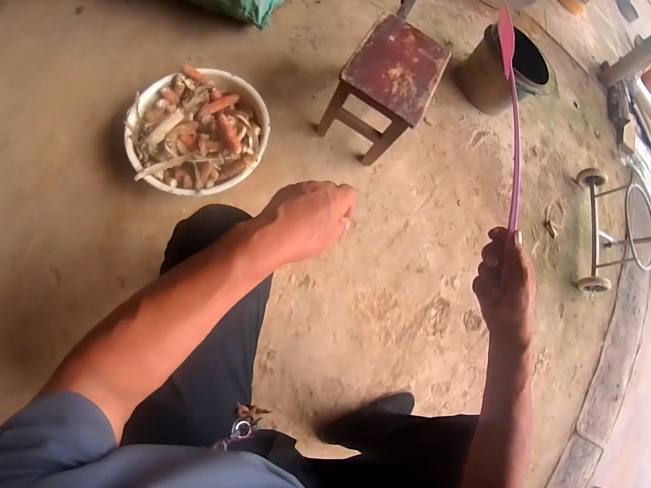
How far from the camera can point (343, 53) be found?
1069 millimetres

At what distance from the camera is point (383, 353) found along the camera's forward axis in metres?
0.954

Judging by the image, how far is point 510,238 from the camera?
456mm

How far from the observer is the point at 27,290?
2.346ft

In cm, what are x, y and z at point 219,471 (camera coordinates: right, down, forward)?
(-8.9, 22.1, 29.5)

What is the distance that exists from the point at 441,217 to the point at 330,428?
0.662 metres

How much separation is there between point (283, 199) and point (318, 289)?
1.803ft

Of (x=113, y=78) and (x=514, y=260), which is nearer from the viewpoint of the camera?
(x=514, y=260)

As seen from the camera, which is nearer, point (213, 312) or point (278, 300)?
point (213, 312)

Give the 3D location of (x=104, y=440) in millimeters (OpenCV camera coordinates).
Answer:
(-170, 167, 230)

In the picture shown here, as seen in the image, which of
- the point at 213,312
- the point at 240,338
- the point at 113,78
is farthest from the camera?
the point at 113,78

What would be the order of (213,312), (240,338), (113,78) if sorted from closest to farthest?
(213,312), (240,338), (113,78)

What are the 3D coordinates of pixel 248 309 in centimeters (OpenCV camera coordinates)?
(-8.5, 7.5, 40.6)

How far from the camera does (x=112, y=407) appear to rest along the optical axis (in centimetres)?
28.2

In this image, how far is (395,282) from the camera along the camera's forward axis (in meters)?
0.997

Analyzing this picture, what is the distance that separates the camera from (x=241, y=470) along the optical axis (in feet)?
1.056

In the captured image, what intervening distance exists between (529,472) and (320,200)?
1.442 metres

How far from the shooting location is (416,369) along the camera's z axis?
97.4 cm

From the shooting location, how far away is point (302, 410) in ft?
2.877

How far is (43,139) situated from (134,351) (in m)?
0.869

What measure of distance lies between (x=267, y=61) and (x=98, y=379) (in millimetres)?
997

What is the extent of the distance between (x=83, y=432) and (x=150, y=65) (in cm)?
102.2
